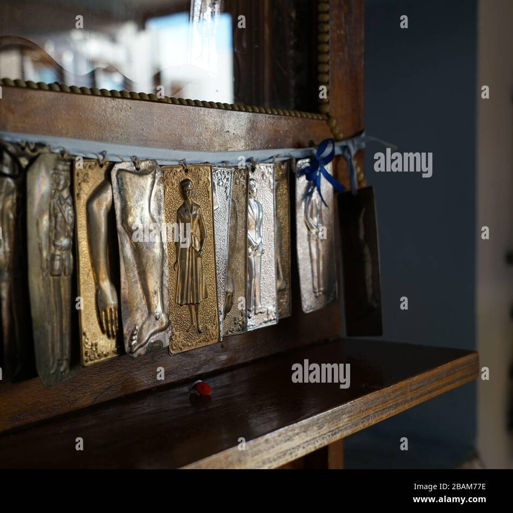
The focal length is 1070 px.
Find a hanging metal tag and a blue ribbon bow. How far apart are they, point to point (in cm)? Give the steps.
Hanging metal tag: at (12, 262), depth: about 53.7 cm
Blue ribbon bow: at (321, 170), depth: about 71.9 cm
Gap in the image plane: about 19.2 cm
Depth gap = 71.9 - 53.7 = 18.2 cm
Straight-line distance = sqrt(gap in the image plane^2 + depth gap^2) = sqrt(19.2^2 + 18.2^2) = 26.5 cm
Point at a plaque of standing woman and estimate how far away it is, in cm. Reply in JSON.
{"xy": [190, 255], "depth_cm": 62.8}
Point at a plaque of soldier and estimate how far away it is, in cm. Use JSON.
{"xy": [50, 262], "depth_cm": 54.9}
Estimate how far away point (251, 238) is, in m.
0.675
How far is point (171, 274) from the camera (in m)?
0.622
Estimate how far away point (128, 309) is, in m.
0.586
